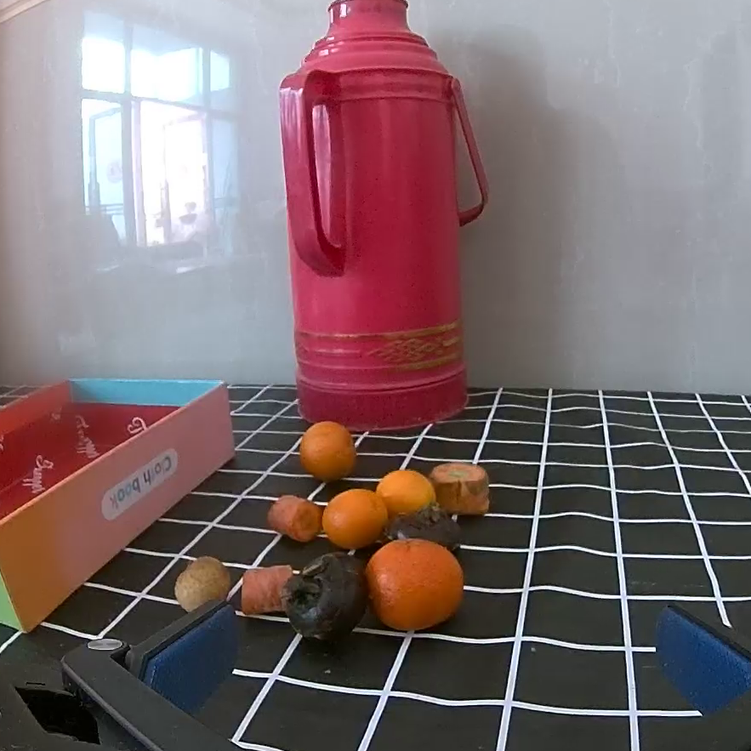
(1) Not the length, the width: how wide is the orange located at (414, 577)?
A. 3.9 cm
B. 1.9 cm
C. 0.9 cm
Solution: A
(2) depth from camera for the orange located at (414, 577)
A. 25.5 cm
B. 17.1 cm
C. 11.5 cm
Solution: A
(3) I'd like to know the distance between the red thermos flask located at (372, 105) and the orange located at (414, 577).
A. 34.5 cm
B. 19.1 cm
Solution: A
